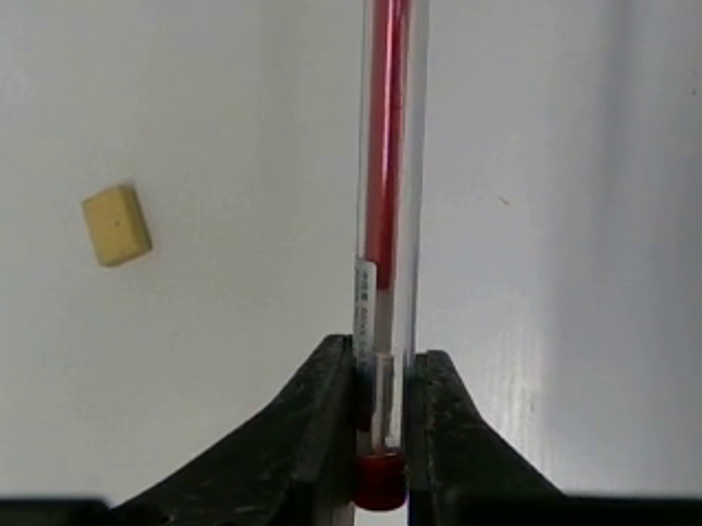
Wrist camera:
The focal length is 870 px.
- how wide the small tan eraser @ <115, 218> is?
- 2.6 cm.
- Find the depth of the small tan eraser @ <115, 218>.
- 39.5 cm.
